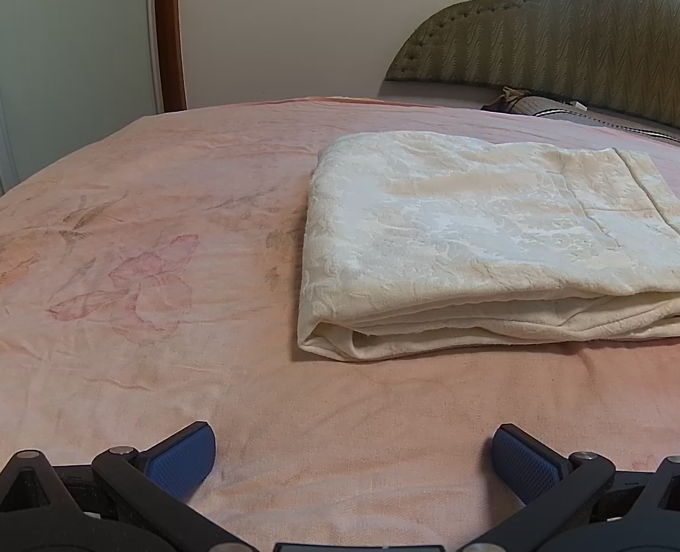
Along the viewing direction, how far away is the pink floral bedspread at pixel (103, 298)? 0.212 m
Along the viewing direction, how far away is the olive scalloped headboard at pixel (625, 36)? 1.096 m
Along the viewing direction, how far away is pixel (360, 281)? 0.167 m
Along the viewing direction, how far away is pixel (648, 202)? 0.262 m
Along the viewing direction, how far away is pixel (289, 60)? 1.353 m
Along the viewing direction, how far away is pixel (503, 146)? 0.319 m
